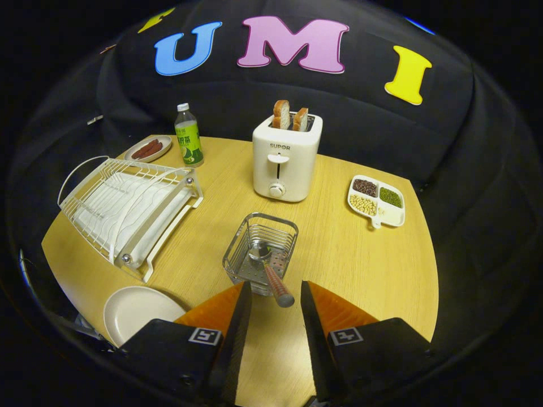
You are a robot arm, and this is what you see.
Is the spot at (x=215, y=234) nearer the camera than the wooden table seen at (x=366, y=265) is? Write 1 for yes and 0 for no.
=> 0
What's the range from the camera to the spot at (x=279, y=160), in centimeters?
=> 30.3 centimeters
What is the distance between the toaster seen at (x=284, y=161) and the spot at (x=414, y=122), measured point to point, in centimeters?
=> 56.4 centimeters
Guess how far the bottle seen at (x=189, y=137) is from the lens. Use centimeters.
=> 41.5 centimeters
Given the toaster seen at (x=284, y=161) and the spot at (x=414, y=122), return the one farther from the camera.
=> the spot at (x=414, y=122)
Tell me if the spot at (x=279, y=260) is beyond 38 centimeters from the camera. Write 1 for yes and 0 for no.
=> 0
